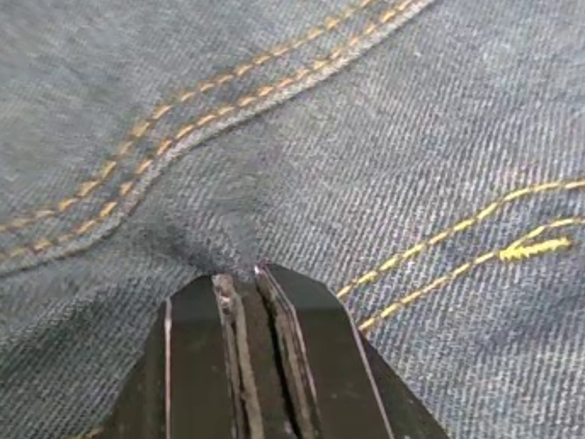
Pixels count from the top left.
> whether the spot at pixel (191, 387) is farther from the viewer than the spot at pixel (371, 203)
No.
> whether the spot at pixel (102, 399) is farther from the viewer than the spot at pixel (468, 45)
No.
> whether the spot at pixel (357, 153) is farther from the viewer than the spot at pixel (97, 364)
Yes.
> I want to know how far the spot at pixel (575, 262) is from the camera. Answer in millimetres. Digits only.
108
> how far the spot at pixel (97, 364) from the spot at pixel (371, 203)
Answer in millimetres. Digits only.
48
